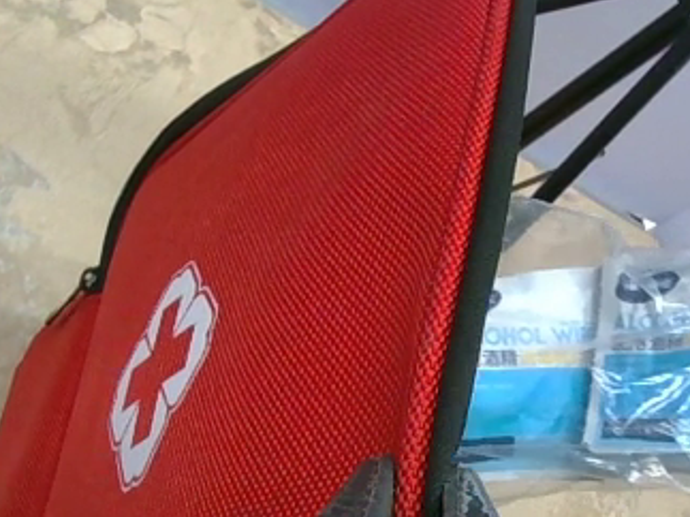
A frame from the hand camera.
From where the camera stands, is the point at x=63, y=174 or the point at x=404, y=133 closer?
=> the point at x=404, y=133
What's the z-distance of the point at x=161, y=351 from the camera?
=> 23.0 cm
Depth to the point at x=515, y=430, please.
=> 17.1 cm
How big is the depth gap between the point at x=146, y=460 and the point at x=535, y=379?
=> 3.7 cm
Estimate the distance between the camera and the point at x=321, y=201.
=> 19.5 cm
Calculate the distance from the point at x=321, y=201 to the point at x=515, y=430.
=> 6.8 cm
